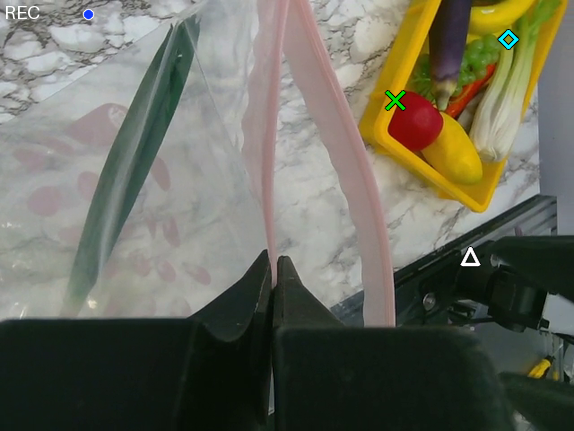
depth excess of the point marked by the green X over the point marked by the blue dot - 10.1 centimetres
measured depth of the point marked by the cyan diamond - 50.5 centimetres
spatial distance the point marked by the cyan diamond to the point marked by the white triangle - 34.7 centimetres
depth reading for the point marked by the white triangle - 62.2 centimetres
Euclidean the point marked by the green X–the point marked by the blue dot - 31.8 centimetres
